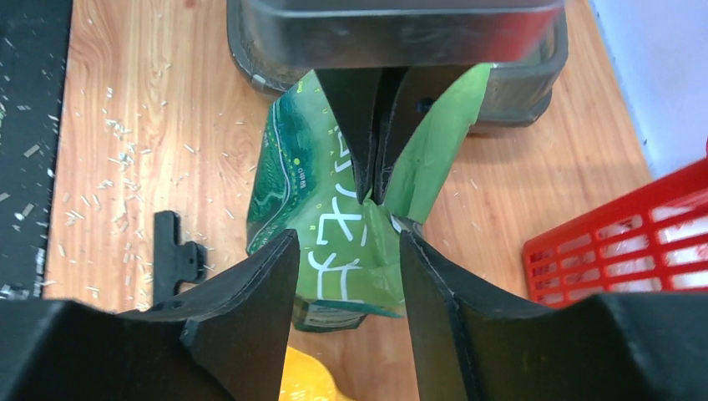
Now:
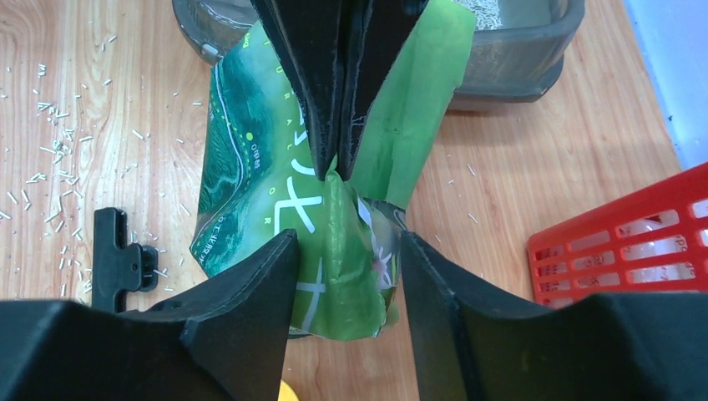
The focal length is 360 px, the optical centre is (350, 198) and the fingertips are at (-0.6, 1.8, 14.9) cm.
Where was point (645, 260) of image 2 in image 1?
[619, 257]
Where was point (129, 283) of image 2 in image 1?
[187, 275]
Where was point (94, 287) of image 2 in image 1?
[155, 279]
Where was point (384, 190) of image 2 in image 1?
[407, 207]
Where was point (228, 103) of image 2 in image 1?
[281, 134]
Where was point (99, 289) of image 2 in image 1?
[159, 280]
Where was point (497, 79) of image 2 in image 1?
[496, 107]
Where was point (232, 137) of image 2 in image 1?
[282, 161]
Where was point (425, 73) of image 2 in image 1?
[444, 114]
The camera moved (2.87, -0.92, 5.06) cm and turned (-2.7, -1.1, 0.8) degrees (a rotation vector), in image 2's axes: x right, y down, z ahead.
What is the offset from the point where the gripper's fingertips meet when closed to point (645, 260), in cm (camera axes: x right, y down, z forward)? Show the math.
Match in image 1: (619, 257)
Lens distortion: small
With the camera's turn undone = (619, 257) rotated by (2.7, 1.1, -0.8) degrees = (629, 237)
Shift in y = 237 - 260 = -23 px
Pixels from centre = 237 - 198 = 39 px
Depth = (focal length × move down - pixels from centre × move ahead) / shift = (360 × (-0.92) - 39 × 5.06) / (-23) = (-331.2 - 197.34) / (-23) = -528.54 / (-23) = 23.0 cm
Right of the camera ≈ 19.2 cm
Down from the camera ≈ 4.0 cm
Offset = (right, down, depth) - fingertips = (19.2, 4.0, 23.0) - (-0.6, 1.8, 14.9) = (19.8, 2.2, 8.1) cm
Between the fingers? no
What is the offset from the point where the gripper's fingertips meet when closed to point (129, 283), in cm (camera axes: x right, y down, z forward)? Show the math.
Match in image 1: (187, 275)
Lens distortion: small
With the camera's turn undone = (187, 275) rotated by (2.7, 1.1, -0.8) degrees = (198, 259)
Shift in x = 198 - 129 = 69 px
Pixels from centre = 198 - 350 = -152 px
Depth = (focal length × move right - pixels from centre × move ahead) / shift = (360 × 2.87 - (-152) × 5.06) / 69 = (1033.2 - (-769.12)) / 69 = 1802.32 / 69 = 26.1 cm
Right of the camera ≈ -16.2 cm
Down from the camera ≈ 6.2 cm
Offset = (right, down, depth) - fingertips = (-16.2, 6.2, 26.1) - (-0.6, 1.8, 14.9) = (-15.6, 4.4, 11.2) cm
Between the fingers? no
